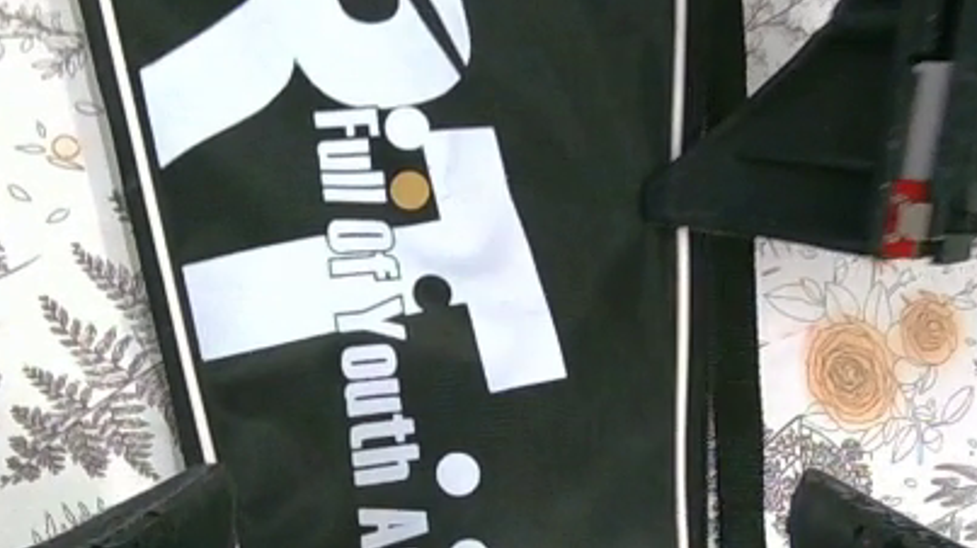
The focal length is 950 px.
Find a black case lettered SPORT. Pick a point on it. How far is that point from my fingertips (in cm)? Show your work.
Where the fingertips would meet: at (505, 491), depth ~ 14.9 cm
Black case lettered SPORT: at (386, 1), depth ~ 29.0 cm
Ahead = object depth - fingertip depth = 29.0 - 14.9 = 14.1 cm
Right of the fingertips ~ -3.8 cm
Down from the fingertips ~ -13.2 cm
Total distance = sqrt(ahead**2 + right**2 + down**2) = sqrt(14.1**2 + (-3.8)**2 + (-13.2)**2) = 19.7 cm
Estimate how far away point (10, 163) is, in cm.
27.4
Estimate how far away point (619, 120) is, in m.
0.305
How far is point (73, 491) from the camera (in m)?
0.264
